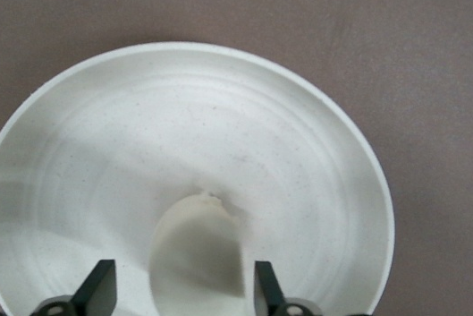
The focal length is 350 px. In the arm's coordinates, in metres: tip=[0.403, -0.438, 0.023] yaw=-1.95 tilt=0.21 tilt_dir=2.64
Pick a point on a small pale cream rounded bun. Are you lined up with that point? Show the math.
Small pale cream rounded bun: at (196, 267)
Spot straight below the gripper: (184, 289)
Offset right in the image ~ 0.007 m
Offset up in the image ~ 0.022 m
Image right, in the arm's axes = (cos(yaw), sin(yaw)) = (cos(-1.95), sin(-1.95)) = (-0.370, -0.929)
Image up, in the arm's axes = (-sin(yaw), cos(yaw)) = (0.929, -0.370)
Move = offset right * image right + offset up * image up = 0.007 * (-0.370, -0.929) + 0.022 * (0.929, -0.370) = (0.018, -0.015) m
Goal = tip + move = (0.403, -0.438) + (0.018, -0.015) = (0.421, -0.453) m
Length of the move = sqrt(0.018**2 + (-0.015)**2) = 0.023 m
Lined up (within 0.02 m)? 0.023 >= 0.02, so no
